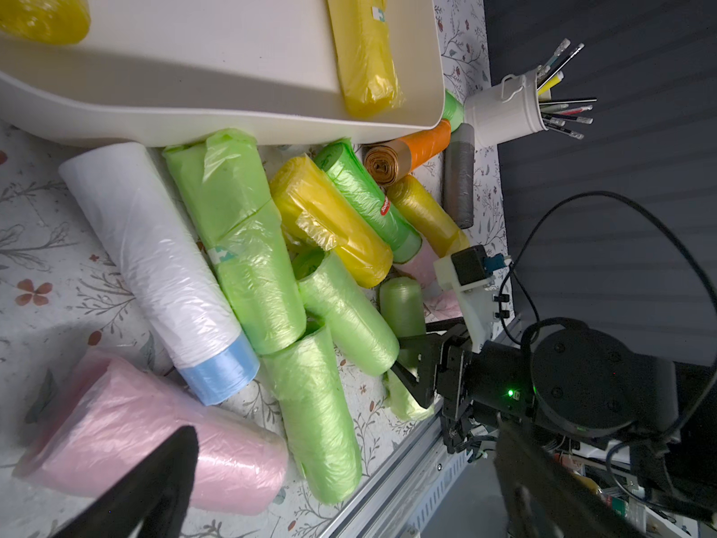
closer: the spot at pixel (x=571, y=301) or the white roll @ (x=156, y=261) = the white roll @ (x=156, y=261)
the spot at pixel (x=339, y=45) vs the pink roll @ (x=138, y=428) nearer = the pink roll @ (x=138, y=428)
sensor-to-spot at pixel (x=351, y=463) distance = 0.25 m
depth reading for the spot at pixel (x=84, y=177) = 0.14 m
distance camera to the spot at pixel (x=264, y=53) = 0.25 m
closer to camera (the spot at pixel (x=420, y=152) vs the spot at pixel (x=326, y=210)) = the spot at pixel (x=326, y=210)
